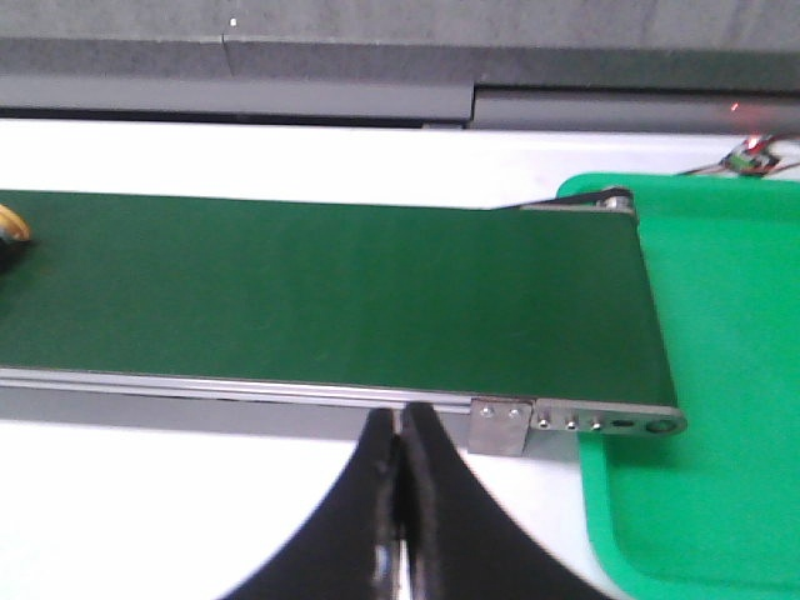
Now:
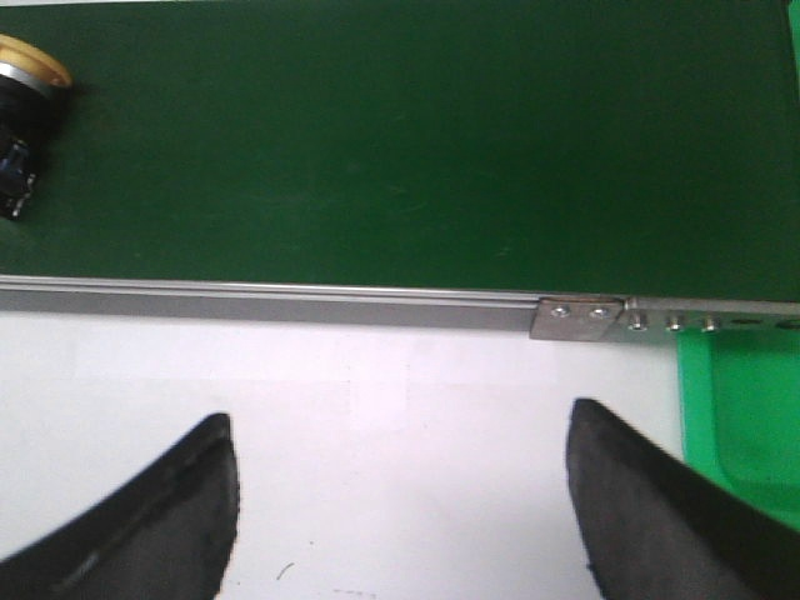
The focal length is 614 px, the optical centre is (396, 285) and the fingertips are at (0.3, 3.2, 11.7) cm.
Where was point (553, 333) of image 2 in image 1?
[484, 444]
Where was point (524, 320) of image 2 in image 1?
[461, 430]
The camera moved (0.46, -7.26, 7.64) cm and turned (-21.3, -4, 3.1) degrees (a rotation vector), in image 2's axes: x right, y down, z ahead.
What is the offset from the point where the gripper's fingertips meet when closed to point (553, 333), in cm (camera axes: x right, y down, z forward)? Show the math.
Same point in image 1: (484, 444)
Lens distortion: small
Without the rotation = (484, 444) rotated by (21.3, 4, -3.1) degrees = (528, 206)
Parallax in y = 206 − 333 = -127 px
Pixels from centre = 206 − 285 = -79 px
Depth = (focal length × move down − pixels from centre × move ahead) ÷ parallax = (614 × (-7.26) − (-79) × 7.64) ÷ (-127) = (-4457.64 − (-603.56)) ÷ (-127) = -3854.08 ÷ (-127) = 30.3 cm
Right of the camera = (x − centre x) × depth ÷ focal length = (553 − 396) × 30.3 ÷ 614 = 7.7 cm
Down from the camera = (y − centre y) × depth ÷ focal length = (333 − 285) × 30.3 ÷ 614 = 2.4 cm
From the fingertips = (right, down, depth) − fingertips = (7.7, 2.4, 30.3) − (0.3, 3.2, 11.7) = (7.4, -0.8, 18.6) cm
Between the fingers? no
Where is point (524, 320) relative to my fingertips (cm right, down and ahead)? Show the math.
Same point in image 1: (461, 430)
Lens distortion: small
Without the rotation = (461, 430) rotated by (21.3, 4, -3.1) degrees = (505, 194)
Parallax in y = 194 − 320 = -126 px
Pixels from centre = 194 − 285 = -91 px
Depth = (focal length × move down − pixels from centre × move ahead) ÷ parallax = (614 × (-7.26) − (-91) × 7.64) ÷ (-126) = (-4457.64 − (-695.24)) ÷ (-126) = -3762.4 ÷ (-126) = 29.9 cm
Right of the camera = (x − centre x) × depth ÷ focal length = (524 − 396) × 29.9 ÷ 614 = 6.2 cm
Down from the camera = (y − centre y) × depth ÷ focal length = (320 − 285) × 29.9 ÷ 614 = 1.7 cm
From the fingertips = (right, down, depth) − fingertips = (6.2, 1.7, 29.9) − (0.3, 3.2, 11.7) = (5.9, -1.5, 18.2) cm
Between the fingers? no
